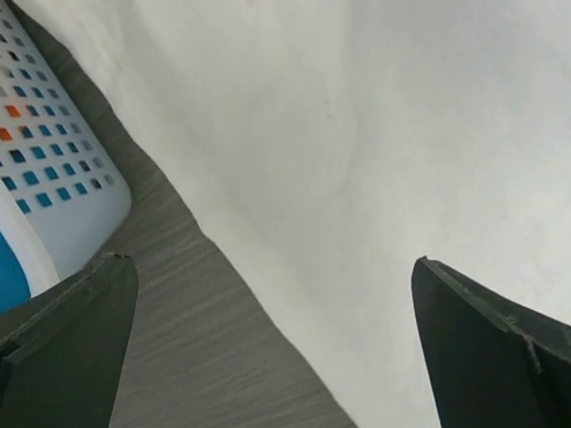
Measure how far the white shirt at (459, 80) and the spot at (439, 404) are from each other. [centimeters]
Approx. 13.9 centimeters

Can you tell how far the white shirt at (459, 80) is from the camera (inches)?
Approx. 8.5 inches

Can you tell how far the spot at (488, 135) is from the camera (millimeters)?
Approx. 219 millimeters

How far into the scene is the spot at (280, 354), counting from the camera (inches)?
Approx. 11.6 inches

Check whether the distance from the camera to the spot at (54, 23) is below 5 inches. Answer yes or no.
No

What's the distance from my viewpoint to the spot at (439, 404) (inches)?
Approx. 5.0 inches

